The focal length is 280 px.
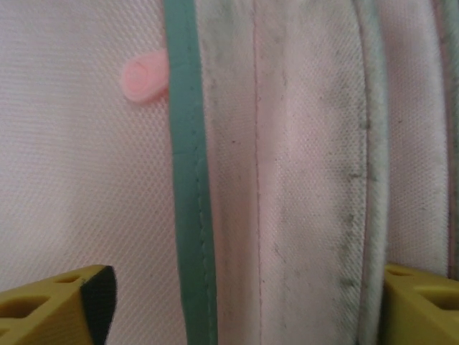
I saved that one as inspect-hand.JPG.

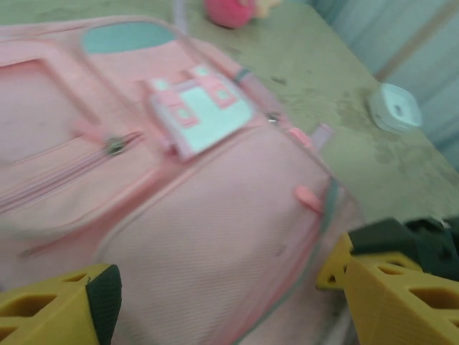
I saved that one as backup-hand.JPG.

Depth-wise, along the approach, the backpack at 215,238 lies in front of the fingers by 9 centimetres.
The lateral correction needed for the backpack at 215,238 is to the left.
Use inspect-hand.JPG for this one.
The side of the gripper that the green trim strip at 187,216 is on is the left.
